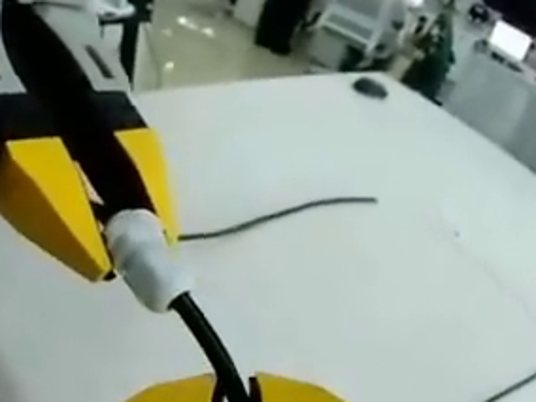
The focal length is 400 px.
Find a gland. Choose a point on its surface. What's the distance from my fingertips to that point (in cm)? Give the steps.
Where the fingertips would meet: pixel (233, 364), depth ≈ 12.5 cm
Gland: pixel (136, 250), depth ≈ 11.4 cm
Forward = object depth - fingertip depth = 11.4 - 12.5 = -1.1 cm
Right of the fingertips ≈ -2.9 cm
Down from the fingertips ≈ -4.2 cm
Distance = √(forward² + right² + down²) = √((-1.1)² + (-2.9)² + (-4.2)²) = 5.2 cm
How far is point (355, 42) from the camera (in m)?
2.601
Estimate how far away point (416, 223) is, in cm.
53.3
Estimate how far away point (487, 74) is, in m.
0.955
